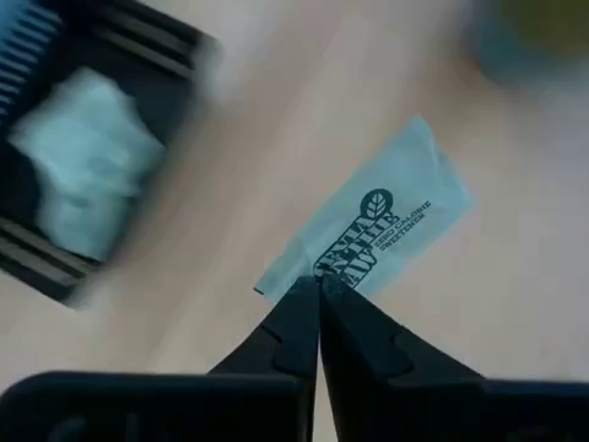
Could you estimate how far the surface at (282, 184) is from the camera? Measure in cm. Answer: 24.7 centimeters.
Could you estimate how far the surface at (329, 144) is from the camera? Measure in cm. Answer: 24.9 centimeters.
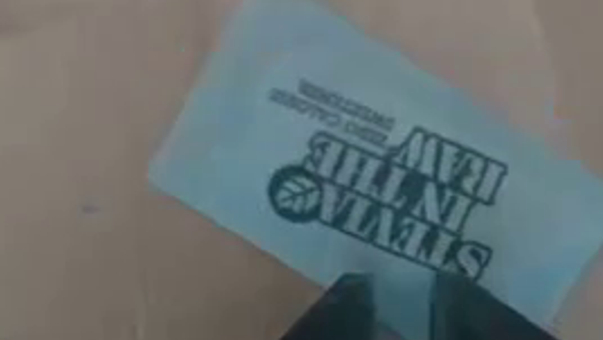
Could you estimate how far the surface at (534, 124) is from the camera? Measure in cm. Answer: 10.7 centimeters.
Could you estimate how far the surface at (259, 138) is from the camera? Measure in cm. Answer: 11.0 centimeters.
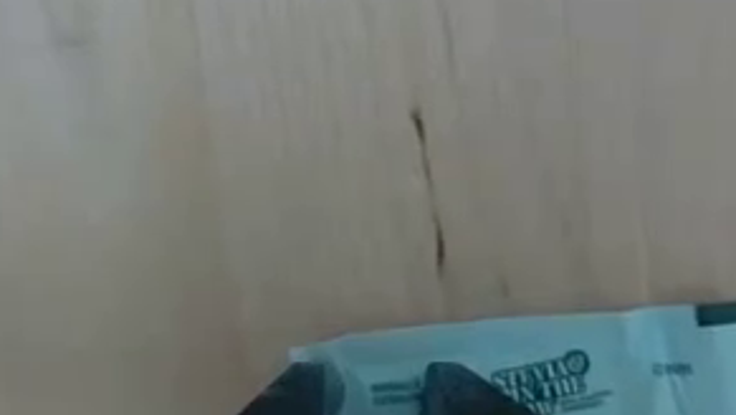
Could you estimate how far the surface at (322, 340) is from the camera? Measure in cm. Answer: 9.5 centimeters.
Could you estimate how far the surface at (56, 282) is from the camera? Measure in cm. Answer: 9.1 centimeters.
